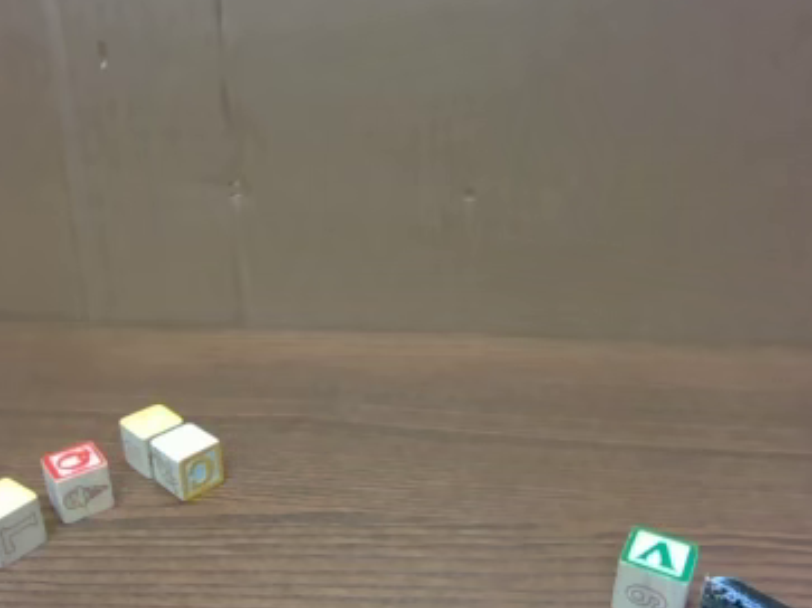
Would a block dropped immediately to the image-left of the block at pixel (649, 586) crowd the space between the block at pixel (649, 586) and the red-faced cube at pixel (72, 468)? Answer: yes
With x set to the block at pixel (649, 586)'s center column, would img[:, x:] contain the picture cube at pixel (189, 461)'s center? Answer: no
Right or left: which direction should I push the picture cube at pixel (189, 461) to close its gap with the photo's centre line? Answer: right
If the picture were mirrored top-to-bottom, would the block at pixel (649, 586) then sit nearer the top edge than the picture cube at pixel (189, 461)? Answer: yes
